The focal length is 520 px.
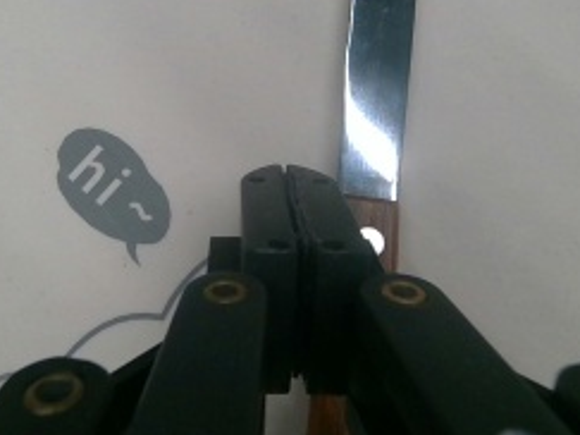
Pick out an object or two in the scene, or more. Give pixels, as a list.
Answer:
- wooden handle (373,235)

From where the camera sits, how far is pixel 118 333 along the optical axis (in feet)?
0.348

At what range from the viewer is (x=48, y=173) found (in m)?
0.112

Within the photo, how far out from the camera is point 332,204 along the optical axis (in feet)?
0.289

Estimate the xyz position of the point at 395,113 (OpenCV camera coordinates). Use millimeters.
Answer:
(23, -24, 119)

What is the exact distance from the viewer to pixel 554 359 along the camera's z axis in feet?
0.359

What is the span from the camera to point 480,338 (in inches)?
2.57

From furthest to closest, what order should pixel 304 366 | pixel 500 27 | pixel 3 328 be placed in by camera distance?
pixel 500 27 > pixel 3 328 > pixel 304 366

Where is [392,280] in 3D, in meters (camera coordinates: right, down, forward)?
(0.014, 0.009, 0.076)

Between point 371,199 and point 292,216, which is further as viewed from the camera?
point 371,199

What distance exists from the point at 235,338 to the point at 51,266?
0.064 metres

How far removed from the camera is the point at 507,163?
118mm

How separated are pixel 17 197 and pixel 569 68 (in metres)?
0.129

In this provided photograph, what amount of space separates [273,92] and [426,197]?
4.1 cm

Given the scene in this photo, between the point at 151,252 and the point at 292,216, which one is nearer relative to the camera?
the point at 292,216

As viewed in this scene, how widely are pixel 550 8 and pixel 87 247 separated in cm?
12.1

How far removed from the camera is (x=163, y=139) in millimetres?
115

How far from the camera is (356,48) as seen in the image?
122 millimetres
